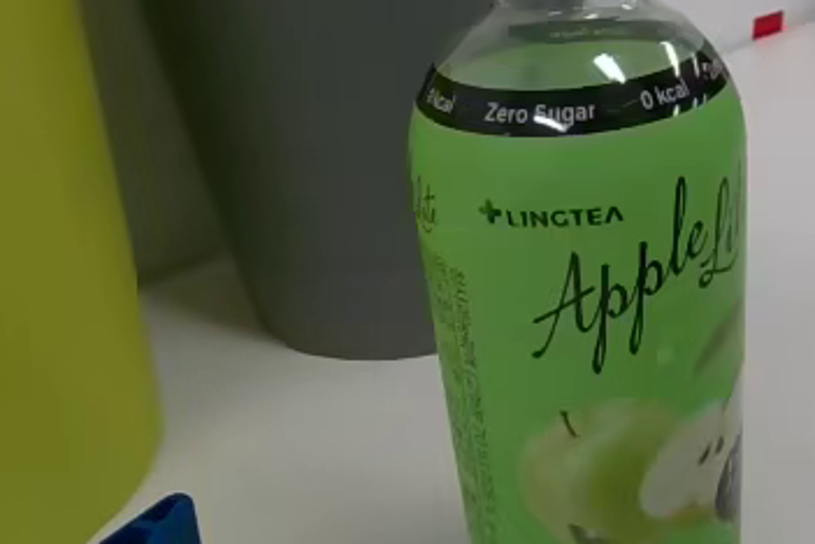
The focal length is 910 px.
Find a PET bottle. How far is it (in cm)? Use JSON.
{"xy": [588, 319], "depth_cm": 15.6}
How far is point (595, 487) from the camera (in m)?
0.173
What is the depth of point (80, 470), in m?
0.294
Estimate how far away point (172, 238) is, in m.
0.479
